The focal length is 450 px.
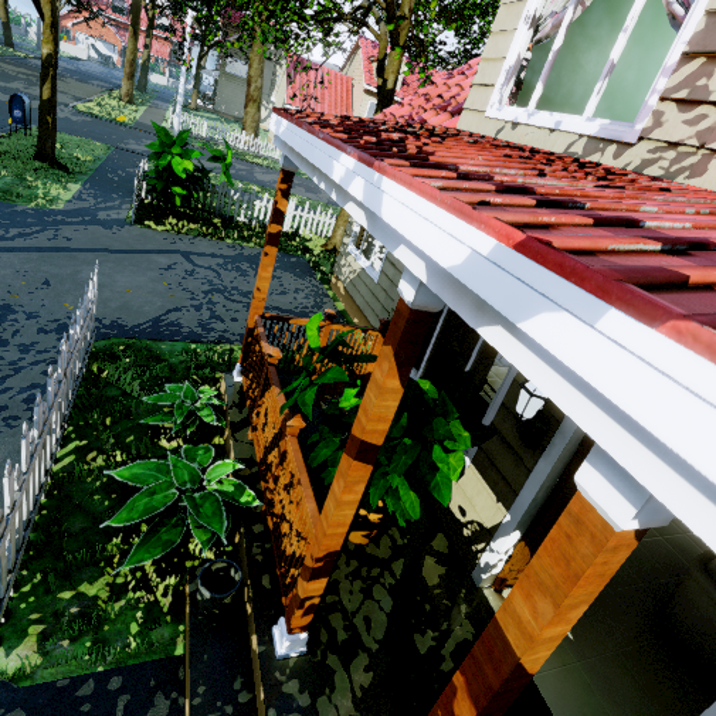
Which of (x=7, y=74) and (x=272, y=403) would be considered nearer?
(x=272, y=403)

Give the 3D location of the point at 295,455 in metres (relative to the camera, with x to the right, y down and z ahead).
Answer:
(-0.46, 0.73, 3.45)

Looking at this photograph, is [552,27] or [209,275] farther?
[209,275]

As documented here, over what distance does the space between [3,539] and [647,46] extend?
775 cm

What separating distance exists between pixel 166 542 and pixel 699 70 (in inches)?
196

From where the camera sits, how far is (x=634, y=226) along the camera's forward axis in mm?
1454

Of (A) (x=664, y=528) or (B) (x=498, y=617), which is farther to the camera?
(A) (x=664, y=528)

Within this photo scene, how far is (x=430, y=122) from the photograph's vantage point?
25.1ft

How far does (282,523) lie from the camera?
3611 mm

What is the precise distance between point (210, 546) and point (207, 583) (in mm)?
679

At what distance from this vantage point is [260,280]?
17.0 feet

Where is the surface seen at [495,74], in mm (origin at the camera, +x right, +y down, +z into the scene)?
(1417, -2913, 4526)

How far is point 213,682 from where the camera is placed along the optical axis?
306 centimetres

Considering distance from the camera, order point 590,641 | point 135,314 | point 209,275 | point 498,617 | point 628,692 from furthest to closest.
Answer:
point 209,275, point 135,314, point 590,641, point 628,692, point 498,617

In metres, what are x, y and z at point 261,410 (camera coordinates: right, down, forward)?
(-0.96, 0.53, 4.65)

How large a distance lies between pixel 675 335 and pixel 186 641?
3.78 m

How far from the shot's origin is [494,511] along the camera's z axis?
3974 mm

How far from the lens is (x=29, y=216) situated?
31.6 ft

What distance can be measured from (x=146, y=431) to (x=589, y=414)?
16.9 feet

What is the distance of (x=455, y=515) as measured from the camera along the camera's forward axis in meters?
4.46

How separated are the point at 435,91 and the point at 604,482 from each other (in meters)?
9.78

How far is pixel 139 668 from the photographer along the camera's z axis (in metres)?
3.22

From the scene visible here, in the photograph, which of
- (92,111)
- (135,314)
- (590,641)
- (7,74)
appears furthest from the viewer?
(7,74)
